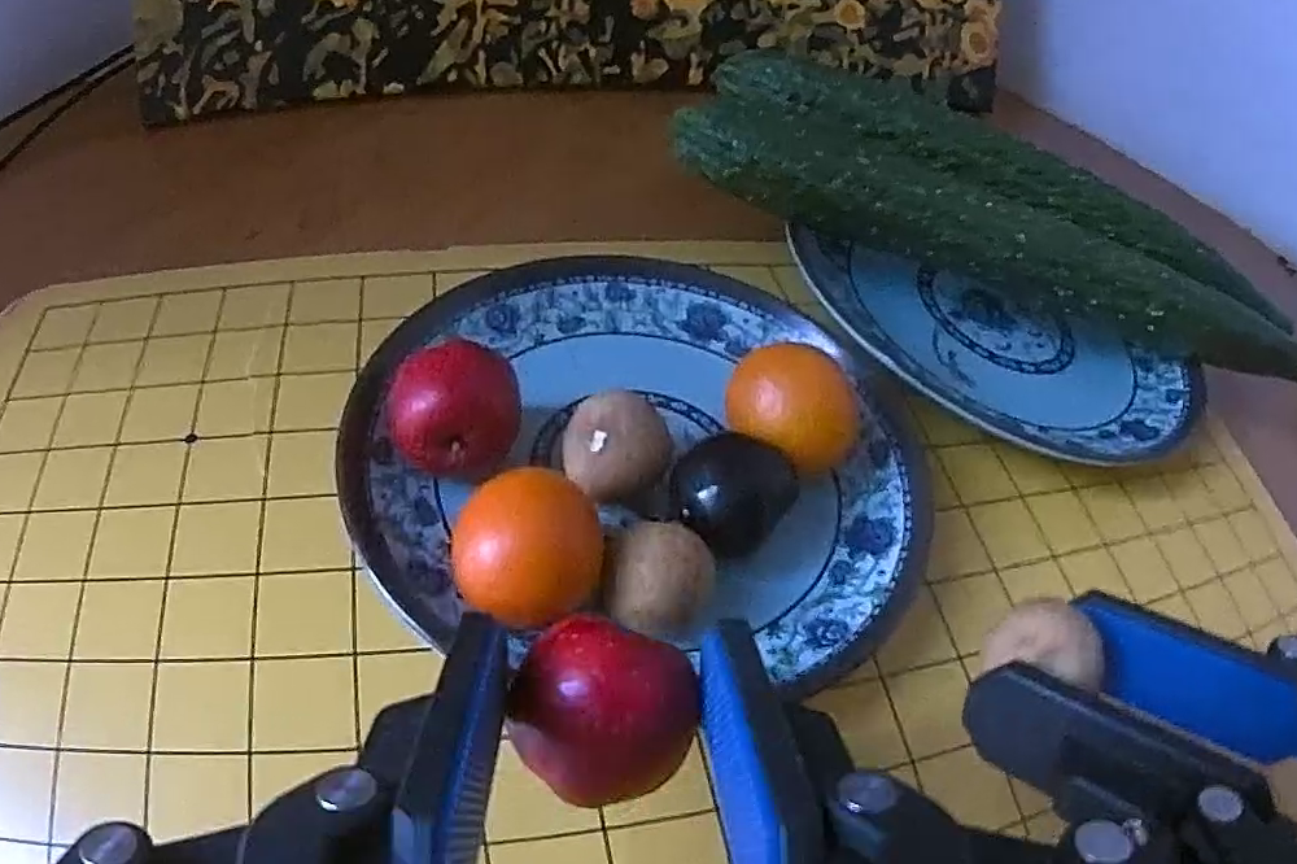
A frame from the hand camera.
how far away is the fruit plate from the camera in this shot
[A] 13.5 in
[B] 25.9 in
[C] 7.1 in
Answer: [C]
What is the depth value of the red apple?
[A] 7.5 in
[B] 2.5 in
[C] 12.9 in
[D] 4.4 in
Answer: [D]
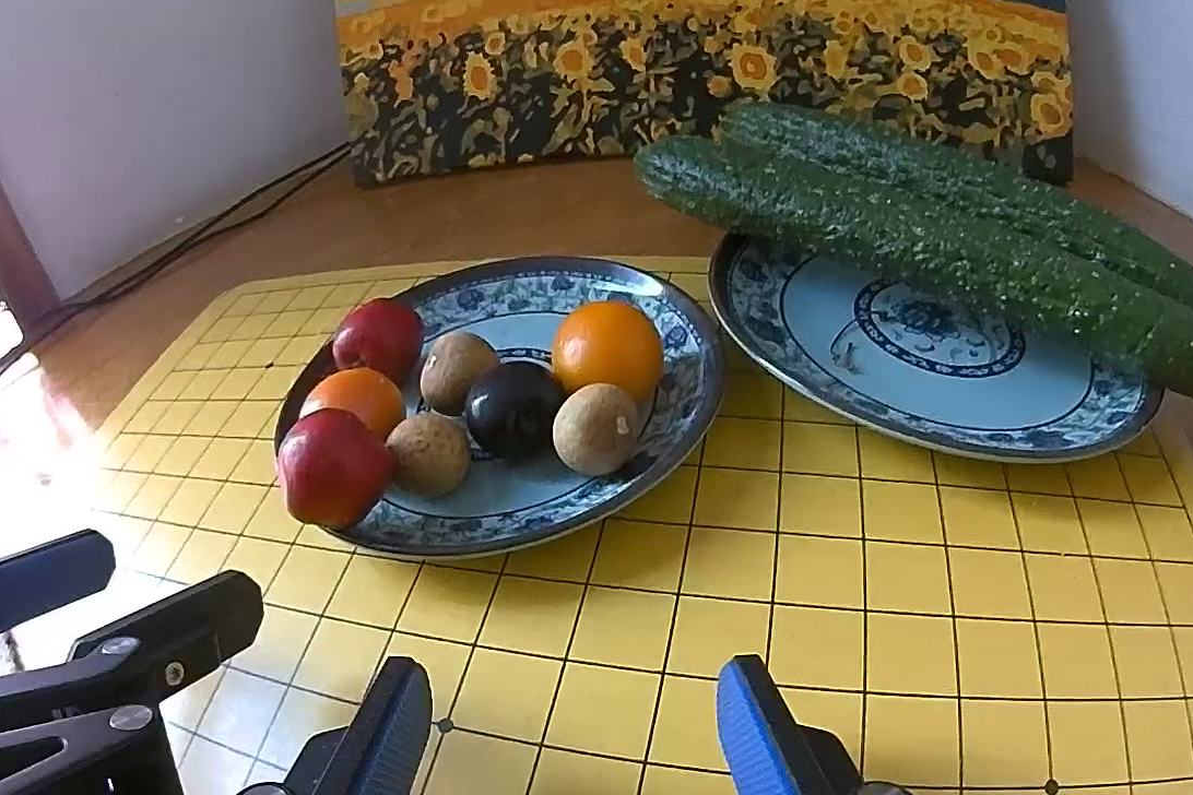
how far away is the fruit from the camera in this shot
[A] 7.4 in
[B] 4.1 in
Answer: [A]
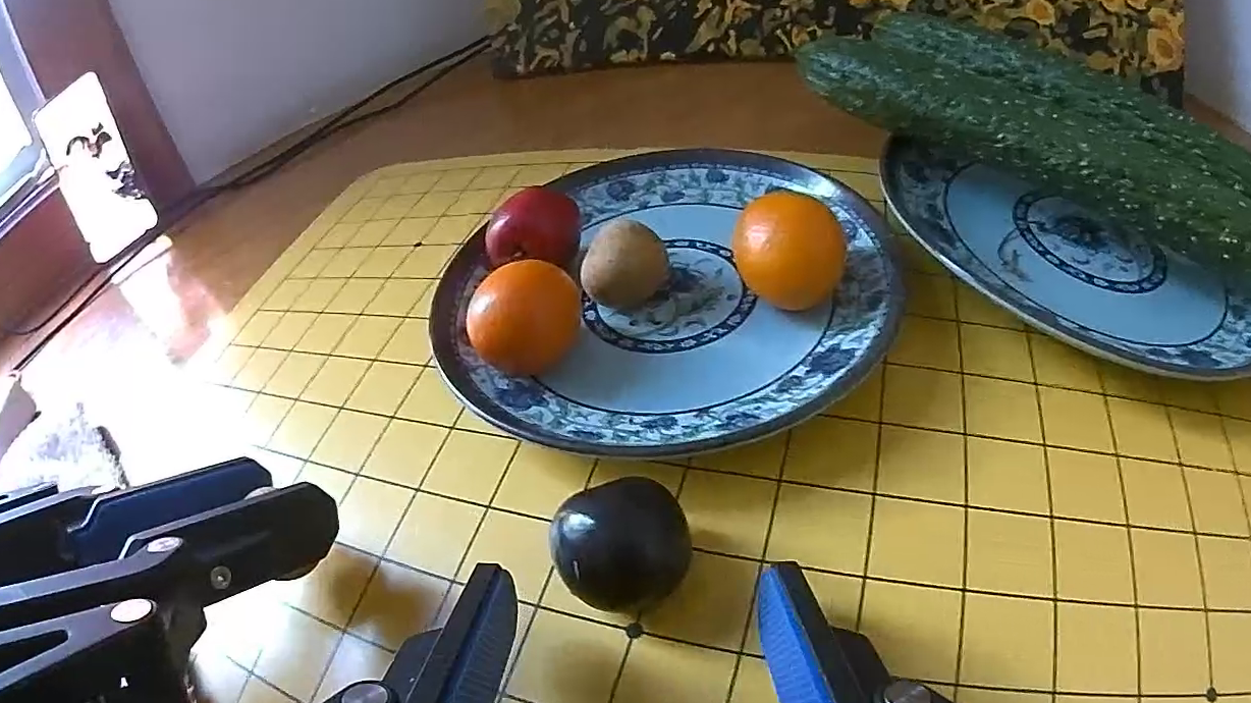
how far away is the red apple from the camera in this shot
[A] 11.3 in
[B] 3.3 in
[C] 7.5 in
[D] 5.0 in
Answer: [C]
